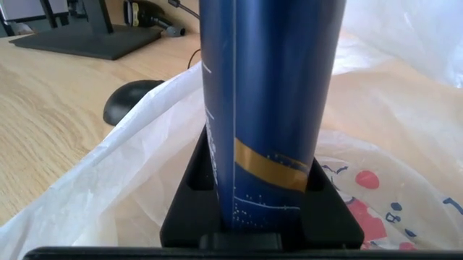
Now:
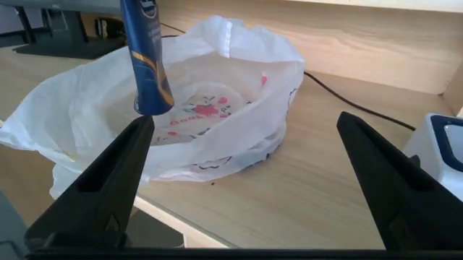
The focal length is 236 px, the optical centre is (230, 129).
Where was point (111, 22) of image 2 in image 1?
[144, 5]
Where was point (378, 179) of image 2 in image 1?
on the gripper
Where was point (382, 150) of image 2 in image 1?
on the gripper
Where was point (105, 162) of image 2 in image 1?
on the gripper
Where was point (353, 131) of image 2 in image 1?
on the gripper
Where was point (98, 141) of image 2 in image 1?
out of view
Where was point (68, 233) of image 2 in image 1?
on the gripper
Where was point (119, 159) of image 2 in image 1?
on the gripper
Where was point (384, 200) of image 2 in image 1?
on the gripper
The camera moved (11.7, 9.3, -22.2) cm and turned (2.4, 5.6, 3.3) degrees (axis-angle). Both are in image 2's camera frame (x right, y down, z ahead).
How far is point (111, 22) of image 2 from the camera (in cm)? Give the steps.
Same point in image 1: (144, 5)
Lens distortion: small
With the camera's turn undone = (144, 5) rotated by (-2.4, -5.6, -3.3) degrees = (112, 18)
Disparity in y = 18 - 22 = -4 px, too small to triangulate
Depth: about 74.3 cm
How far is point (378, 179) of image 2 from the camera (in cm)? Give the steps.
Same point in image 1: it moves with the camera, so can't triangulate
Depth: about 8.7 cm
